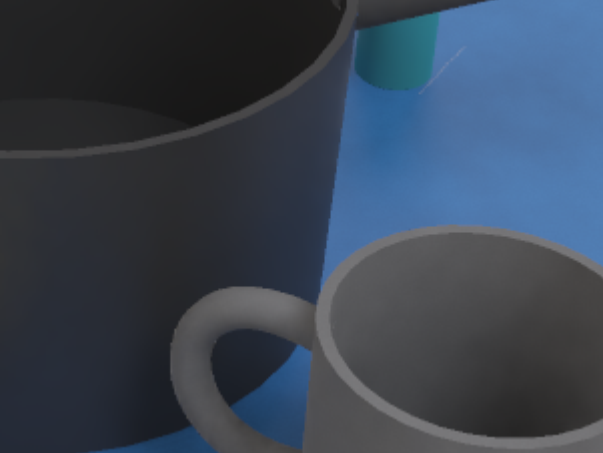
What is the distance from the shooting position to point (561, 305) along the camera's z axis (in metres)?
0.425

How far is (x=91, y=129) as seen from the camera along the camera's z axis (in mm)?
572

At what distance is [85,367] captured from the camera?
44.3 centimetres

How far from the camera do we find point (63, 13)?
0.567 m

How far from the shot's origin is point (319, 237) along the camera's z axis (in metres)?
0.487
